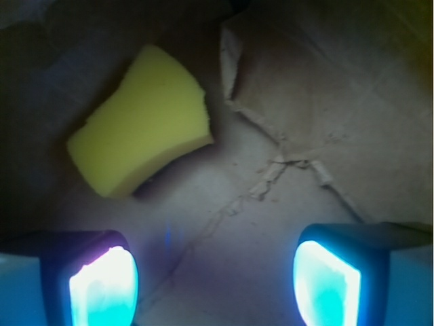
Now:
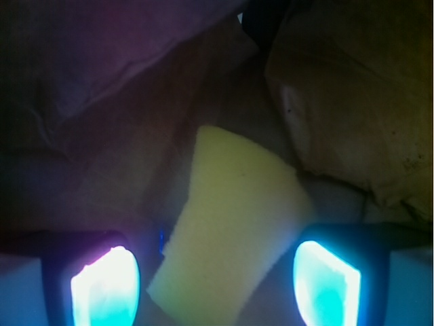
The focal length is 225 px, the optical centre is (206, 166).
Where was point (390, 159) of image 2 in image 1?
[312, 129]
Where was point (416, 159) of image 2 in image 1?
[339, 136]
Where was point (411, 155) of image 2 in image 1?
[335, 132]
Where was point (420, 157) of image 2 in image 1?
[344, 136]
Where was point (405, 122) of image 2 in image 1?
[340, 103]
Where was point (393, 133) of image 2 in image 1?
[324, 109]
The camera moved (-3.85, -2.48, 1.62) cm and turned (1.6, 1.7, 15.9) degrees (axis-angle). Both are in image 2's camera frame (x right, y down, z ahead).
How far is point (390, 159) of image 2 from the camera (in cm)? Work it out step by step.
Same point in image 1: (312, 129)
Lens distortion: too large to triangulate
Estimated depth ≈ 9.2 cm
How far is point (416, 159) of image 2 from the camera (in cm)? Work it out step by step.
Same point in image 1: (339, 136)
Lens distortion: too large to triangulate
Estimated depth ≈ 9.1 cm
